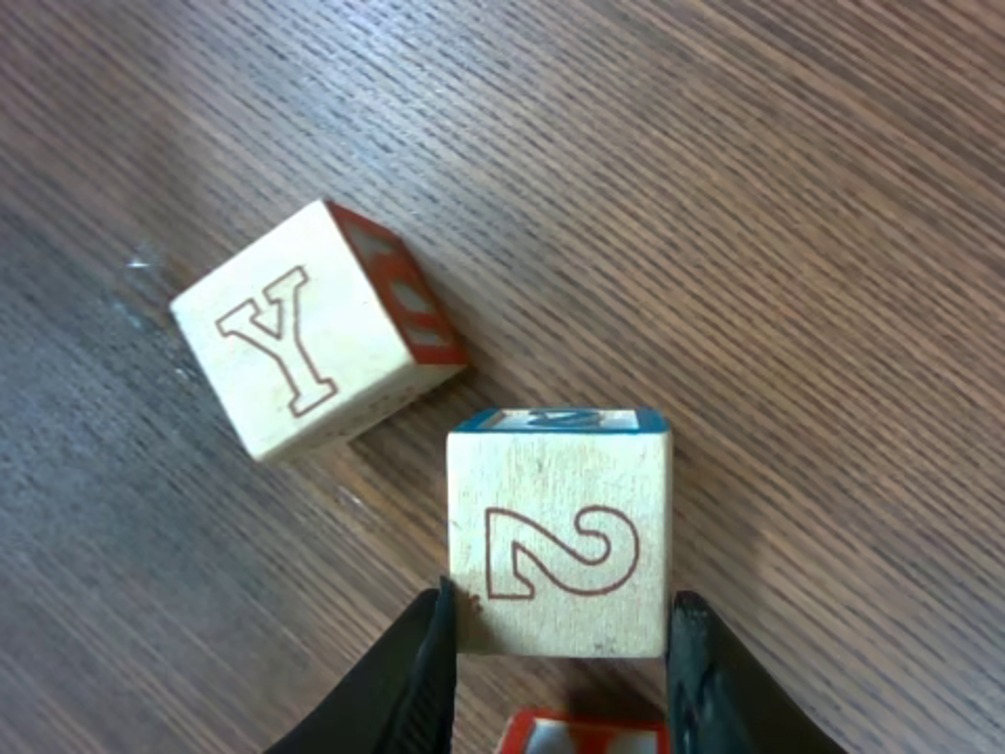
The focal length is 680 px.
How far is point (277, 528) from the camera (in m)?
0.135
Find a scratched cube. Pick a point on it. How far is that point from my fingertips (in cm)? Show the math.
Where the fingertips would meet: at (561, 624), depth ≈ 9.5 cm
Scratched cube: at (315, 327), depth ≈ 10.0 cm
Forward = object depth - fingertip depth = 10.0 - 9.5 = 0.5 cm
Right of the fingertips ≈ -3.7 cm
Down from the fingertips ≈ -4.2 cm
Distance = √(forward² + right² + down²) = √(0.5² + (-3.7)² + (-4.2)²) = 5.6 cm
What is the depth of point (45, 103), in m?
0.141
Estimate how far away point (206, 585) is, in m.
0.137
